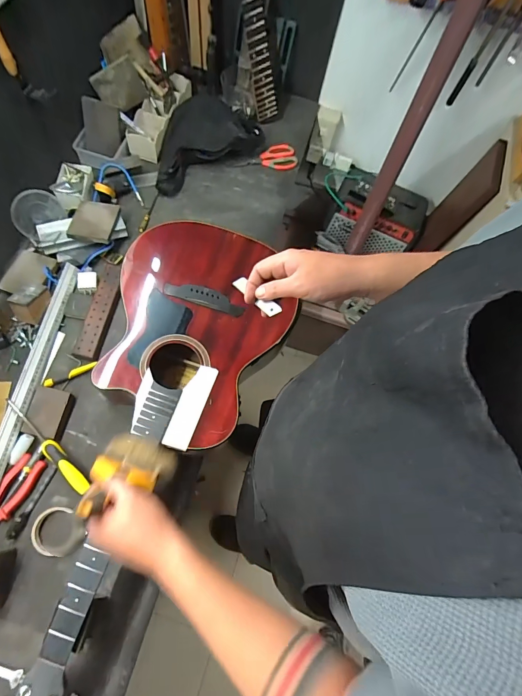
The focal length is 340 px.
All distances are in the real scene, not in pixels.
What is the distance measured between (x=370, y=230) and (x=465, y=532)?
1.189 m

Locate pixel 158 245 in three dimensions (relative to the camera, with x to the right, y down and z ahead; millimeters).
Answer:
(-224, -206, 747)

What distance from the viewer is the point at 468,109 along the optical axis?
1095 millimetres

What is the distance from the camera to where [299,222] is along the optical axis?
1498 mm

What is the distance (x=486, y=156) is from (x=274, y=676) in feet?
4.208

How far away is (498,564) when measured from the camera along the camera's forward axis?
0.149 metres

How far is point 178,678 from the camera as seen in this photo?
1.052 meters

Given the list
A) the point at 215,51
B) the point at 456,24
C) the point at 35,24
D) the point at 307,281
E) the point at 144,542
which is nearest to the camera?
the point at 144,542

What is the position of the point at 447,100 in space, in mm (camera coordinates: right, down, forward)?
(467, -619, 1066)

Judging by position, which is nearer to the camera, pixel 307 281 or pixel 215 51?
pixel 307 281

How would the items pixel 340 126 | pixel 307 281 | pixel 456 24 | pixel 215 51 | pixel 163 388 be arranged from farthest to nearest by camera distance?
1. pixel 340 126
2. pixel 215 51
3. pixel 456 24
4. pixel 163 388
5. pixel 307 281

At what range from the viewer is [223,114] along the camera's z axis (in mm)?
1045

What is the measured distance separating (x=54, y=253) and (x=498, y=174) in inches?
44.44

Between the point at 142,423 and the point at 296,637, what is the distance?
1.316 ft

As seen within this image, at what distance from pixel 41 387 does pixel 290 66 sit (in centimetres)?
109.2

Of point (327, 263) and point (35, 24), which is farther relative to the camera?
point (35, 24)

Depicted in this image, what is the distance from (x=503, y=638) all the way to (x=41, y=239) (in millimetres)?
1001

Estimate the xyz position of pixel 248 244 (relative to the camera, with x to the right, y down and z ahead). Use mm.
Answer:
(-37, -212, 794)

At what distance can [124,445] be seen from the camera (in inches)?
21.32

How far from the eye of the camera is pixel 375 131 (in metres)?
1.208

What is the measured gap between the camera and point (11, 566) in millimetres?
538

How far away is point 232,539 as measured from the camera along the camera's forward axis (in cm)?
127.1

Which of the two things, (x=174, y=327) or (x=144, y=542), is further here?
(x=174, y=327)
